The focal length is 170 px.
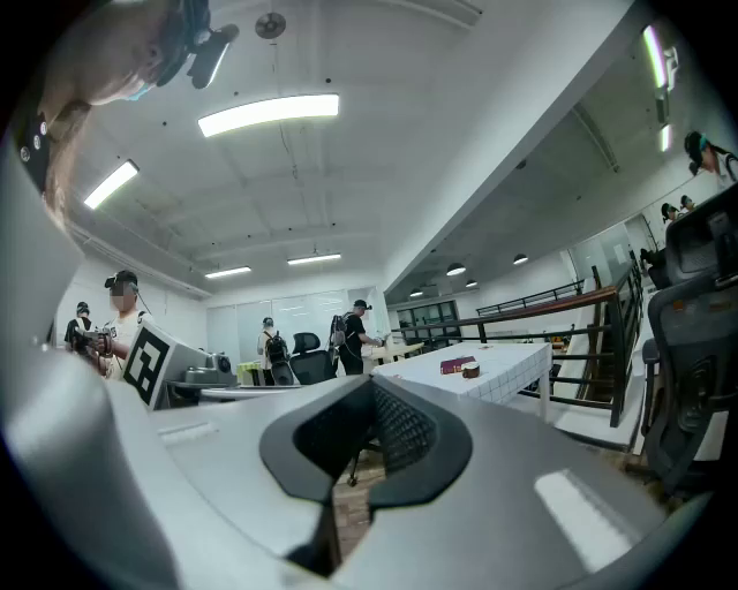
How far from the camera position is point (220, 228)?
3.160m

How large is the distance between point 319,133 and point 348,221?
7.334 feet

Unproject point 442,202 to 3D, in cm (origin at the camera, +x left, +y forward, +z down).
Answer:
(-85.4, 192.7, -108.6)

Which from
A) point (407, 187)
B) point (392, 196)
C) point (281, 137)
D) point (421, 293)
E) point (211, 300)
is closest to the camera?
point (281, 137)

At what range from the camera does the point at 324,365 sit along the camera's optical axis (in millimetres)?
1525

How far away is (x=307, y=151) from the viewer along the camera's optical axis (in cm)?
215.3

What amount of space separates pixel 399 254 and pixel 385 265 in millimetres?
1170

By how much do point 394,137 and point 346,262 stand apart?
341.3 cm

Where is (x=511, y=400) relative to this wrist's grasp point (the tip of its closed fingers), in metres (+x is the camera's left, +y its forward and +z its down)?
(-0.734, 0.572, 0.525)

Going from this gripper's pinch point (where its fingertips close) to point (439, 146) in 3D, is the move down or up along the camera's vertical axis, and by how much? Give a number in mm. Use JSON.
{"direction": "up", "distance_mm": 1799}

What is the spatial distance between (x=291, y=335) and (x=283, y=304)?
89.5cm

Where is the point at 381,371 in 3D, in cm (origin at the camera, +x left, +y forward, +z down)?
(-7.0, 137.4, 67.8)

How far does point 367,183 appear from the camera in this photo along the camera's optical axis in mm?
3007

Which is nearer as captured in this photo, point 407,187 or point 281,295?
point 407,187

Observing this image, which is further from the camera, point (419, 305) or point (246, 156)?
point (419, 305)

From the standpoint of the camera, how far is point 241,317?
4262 millimetres

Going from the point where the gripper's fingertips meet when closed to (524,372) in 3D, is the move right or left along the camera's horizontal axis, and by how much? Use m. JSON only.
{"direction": "right", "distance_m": 0.851}

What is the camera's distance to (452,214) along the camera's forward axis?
5.863ft

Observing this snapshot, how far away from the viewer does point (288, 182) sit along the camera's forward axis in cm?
263.3

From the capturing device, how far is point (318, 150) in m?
2.177

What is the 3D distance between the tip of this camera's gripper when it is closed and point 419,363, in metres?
1.421

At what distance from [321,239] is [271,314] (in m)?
2.484

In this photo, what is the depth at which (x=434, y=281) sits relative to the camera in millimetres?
6661

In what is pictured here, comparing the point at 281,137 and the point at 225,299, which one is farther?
the point at 225,299

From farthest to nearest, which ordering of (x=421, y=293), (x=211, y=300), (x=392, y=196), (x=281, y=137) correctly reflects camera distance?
(x=421, y=293) → (x=211, y=300) → (x=392, y=196) → (x=281, y=137)

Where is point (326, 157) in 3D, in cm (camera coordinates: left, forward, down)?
(72.7, 232.8, -211.9)

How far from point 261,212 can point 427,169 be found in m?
3.248
